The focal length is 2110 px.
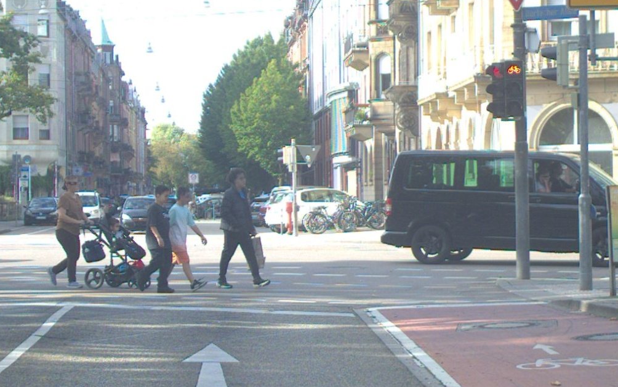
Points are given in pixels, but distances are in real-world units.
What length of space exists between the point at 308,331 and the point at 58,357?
372cm

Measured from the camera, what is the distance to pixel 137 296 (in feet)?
86.2

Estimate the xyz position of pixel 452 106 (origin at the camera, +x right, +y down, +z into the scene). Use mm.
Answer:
(5097, -3042, 75020)

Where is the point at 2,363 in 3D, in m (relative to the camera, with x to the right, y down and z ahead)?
(-2.51, 1.38, 17.22)

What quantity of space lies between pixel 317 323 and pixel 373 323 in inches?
23.1

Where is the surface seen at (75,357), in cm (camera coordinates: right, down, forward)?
(-199, 138, 1794)

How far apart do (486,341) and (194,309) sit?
5.36m

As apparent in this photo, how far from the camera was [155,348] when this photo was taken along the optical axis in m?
19.0

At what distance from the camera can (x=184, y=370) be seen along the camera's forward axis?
17037mm

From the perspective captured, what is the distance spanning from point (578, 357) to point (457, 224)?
1836cm

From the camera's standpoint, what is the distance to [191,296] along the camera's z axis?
26.5m

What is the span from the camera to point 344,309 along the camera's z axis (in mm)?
24378

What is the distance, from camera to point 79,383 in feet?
51.7

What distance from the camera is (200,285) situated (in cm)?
2895

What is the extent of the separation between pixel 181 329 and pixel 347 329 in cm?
170

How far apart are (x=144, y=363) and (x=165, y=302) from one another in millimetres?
7606

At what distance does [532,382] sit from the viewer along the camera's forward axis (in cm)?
1594

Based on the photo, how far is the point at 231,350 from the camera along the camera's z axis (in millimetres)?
18920
